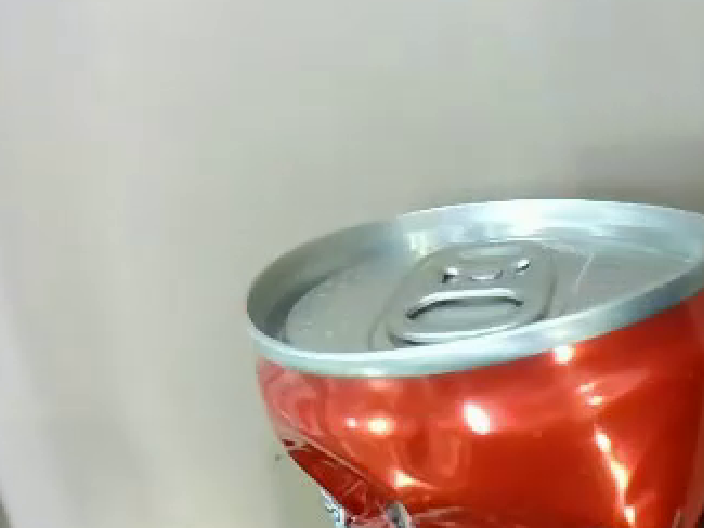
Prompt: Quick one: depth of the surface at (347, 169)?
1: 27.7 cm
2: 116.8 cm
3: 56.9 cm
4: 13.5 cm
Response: 4: 13.5 cm

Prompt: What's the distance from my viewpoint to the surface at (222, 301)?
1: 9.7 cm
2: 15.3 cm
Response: 2: 15.3 cm

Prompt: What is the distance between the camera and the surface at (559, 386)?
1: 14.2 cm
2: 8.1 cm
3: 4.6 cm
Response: 2: 8.1 cm

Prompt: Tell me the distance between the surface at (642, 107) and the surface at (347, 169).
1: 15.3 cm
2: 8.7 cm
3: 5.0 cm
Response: 3: 5.0 cm

